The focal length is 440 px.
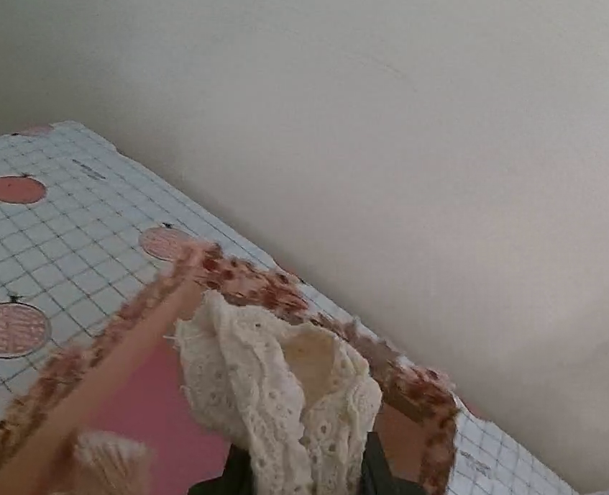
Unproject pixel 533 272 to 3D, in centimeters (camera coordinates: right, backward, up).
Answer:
(27.3, -47.8, -2.0)

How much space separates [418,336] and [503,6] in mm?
432

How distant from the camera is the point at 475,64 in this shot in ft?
1.460

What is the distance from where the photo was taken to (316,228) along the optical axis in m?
0.582

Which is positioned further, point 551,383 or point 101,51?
point 101,51

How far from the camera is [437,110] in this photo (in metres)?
0.479

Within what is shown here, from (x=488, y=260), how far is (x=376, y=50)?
0.284 metres

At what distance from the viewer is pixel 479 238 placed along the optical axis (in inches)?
19.60

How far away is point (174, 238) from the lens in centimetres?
49.0

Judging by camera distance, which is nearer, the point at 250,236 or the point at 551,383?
the point at 551,383

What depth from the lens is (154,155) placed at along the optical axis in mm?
658

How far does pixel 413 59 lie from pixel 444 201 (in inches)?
6.80

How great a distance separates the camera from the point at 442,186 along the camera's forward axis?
1.643 ft

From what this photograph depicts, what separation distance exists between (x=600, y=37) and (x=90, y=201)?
0.614 m

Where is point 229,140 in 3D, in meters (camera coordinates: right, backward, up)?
(-0.104, -0.600, 0.151)

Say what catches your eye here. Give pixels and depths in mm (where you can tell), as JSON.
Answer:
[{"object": "cream lace cloth", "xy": [297, 406]}, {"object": "open floral box", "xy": [74, 363], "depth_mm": 198}]

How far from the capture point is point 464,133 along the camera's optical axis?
47.3 cm

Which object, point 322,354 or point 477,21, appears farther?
point 477,21
